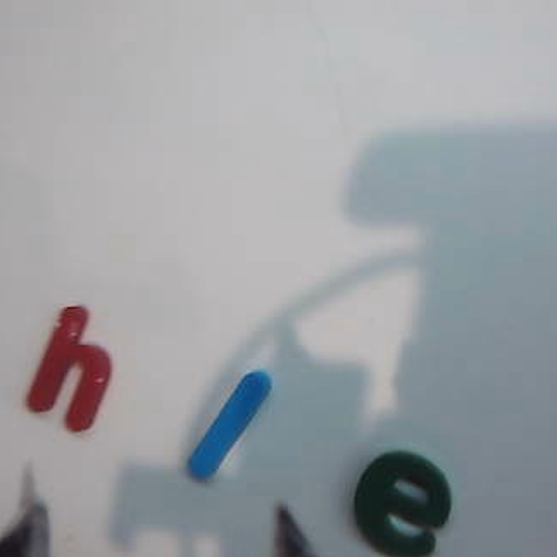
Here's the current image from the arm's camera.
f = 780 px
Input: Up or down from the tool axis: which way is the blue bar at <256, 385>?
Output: Down.
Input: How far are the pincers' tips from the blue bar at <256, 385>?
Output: Approximately 4.4 inches.
